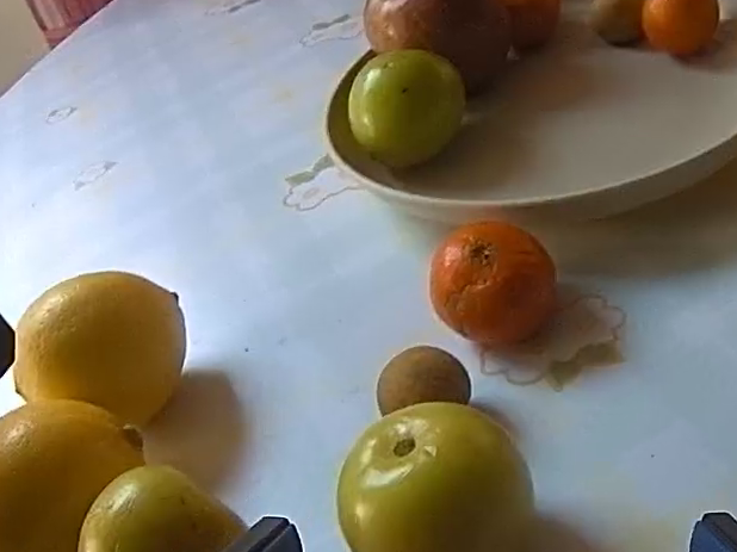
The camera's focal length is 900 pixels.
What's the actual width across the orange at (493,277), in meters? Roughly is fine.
0.04 m.
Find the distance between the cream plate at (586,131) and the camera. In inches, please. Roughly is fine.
14 in.
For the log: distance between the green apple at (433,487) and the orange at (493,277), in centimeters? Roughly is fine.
8 cm.
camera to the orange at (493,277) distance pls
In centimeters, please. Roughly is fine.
26 cm.
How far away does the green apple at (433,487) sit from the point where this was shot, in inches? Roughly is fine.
8 in.
